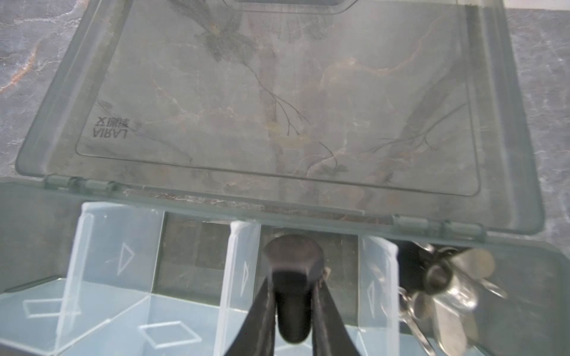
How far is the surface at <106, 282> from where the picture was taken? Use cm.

10.9 cm

